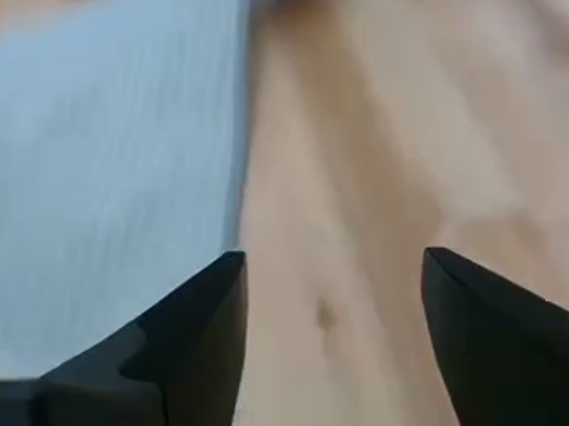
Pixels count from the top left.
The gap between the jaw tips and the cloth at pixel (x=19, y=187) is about 22.7 centimetres.
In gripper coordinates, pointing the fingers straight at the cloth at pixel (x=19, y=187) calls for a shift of 14.7 centimetres to the left and 4.5 centimetres down.
